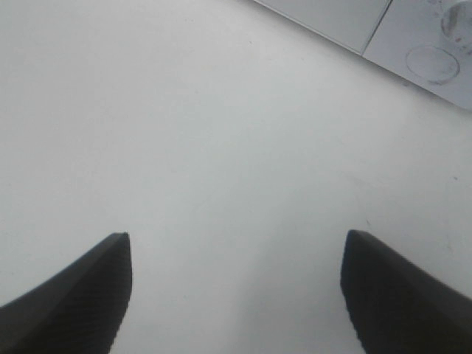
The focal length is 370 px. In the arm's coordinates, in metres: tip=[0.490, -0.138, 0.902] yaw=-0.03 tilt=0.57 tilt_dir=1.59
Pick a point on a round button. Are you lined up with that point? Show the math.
Round button: at (431, 63)
Going straight down, the gripper lands at: (237, 247)
Gap right in the picture ≈ 0.137 m
Gap up in the picture ≈ 0.127 m
Picture right, in the arm's axes = (cos(yaw), sin(yaw)) = (cos(-0.03), sin(-0.03)) = (1.000, -0.030)
Picture up, in the arm's axes = (-sin(yaw), cos(yaw)) = (0.030, 1.000)
Move = gap right × picture right + gap up × picture up = 0.137 × (1.000, -0.030) + 0.127 × (0.030, 1.000) = (0.141, 0.123) m
Target = tip + move = (0.490, -0.138) + (0.141, 0.123) = (0.631, -0.015) m
Length of the move = √(0.141² + 0.123²) = 0.187 m
Lined up (within 0.02 m)? 0.187 ≥ 0.02, so no
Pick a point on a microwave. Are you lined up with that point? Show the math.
Microwave: at (418, 40)
Going straight down, the gripper lands at: (237, 247)
Gap right in the picture ≈ 0.122 m
Gap up in the picture ≈ 0.138 m
Picture right, in the arm's axes = (cos(yaw), sin(yaw)) = (cos(-0.03), sin(-0.03)) = (1.000, -0.030)
Picture up, in the arm's axes = (-sin(yaw), cos(yaw)) = (0.030, 1.000)
Move = gap right × picture right + gap up × picture up = 0.122 × (1.000, -0.030) + 0.138 × (0.030, 1.000) = (0.126, 0.134) m
Target = tip + move = (0.490, -0.138) + (0.126, 0.134) = (0.616, -0.004) m
Length of the move = √(0.126² + 0.134²) = 0.184 m
Lined up (within 0.02 m)? 0.184 ≥ 0.02, so no
